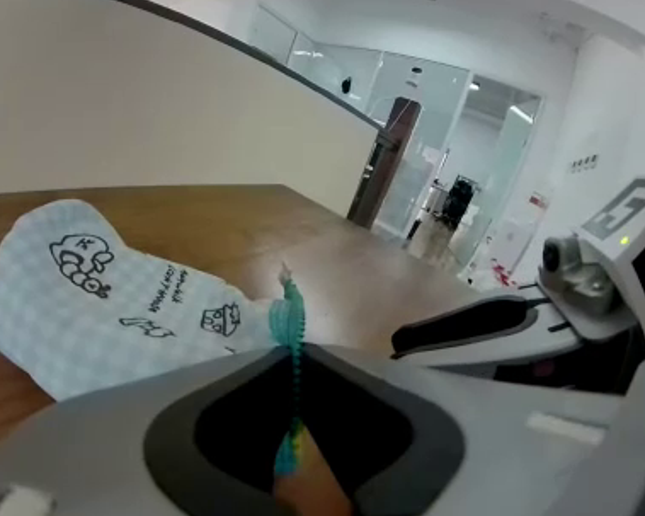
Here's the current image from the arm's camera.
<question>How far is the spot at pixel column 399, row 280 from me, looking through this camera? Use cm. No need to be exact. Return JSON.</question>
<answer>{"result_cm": 38}</answer>
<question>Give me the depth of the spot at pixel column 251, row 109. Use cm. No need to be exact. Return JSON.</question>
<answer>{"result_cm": 43}</answer>
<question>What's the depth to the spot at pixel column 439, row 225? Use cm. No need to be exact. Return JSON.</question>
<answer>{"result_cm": 406}</answer>
